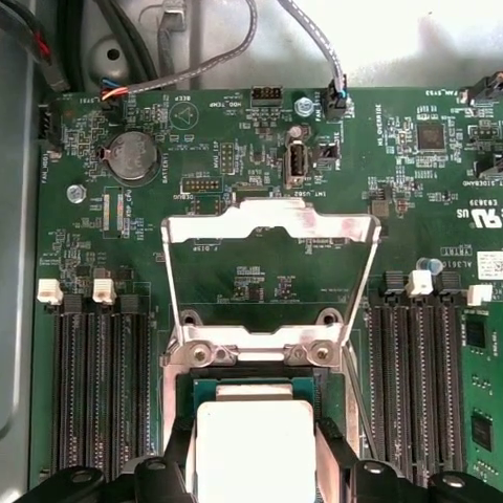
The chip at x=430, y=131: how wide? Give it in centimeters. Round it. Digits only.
1
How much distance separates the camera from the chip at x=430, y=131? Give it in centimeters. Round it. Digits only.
17
